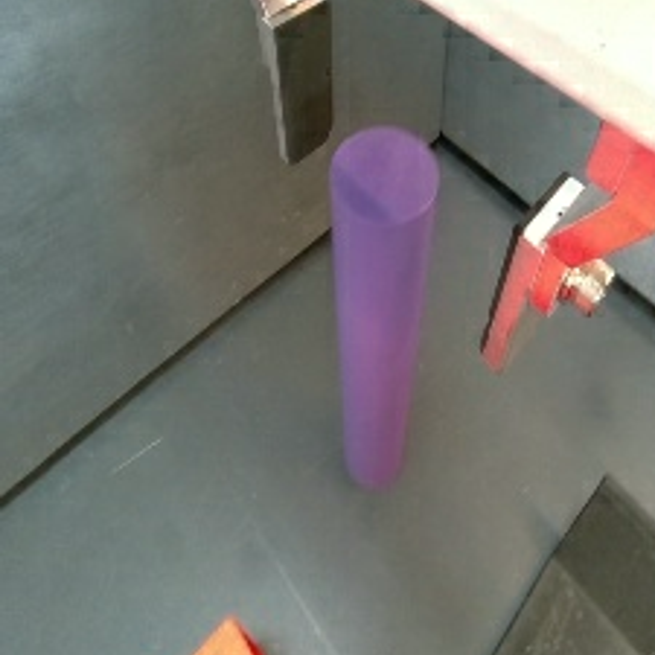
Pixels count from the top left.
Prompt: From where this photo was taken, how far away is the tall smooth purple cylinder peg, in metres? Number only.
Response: 0.132

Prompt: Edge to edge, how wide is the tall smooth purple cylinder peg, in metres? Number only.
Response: 0.028

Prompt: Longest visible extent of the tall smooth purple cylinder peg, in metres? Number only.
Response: 0.146

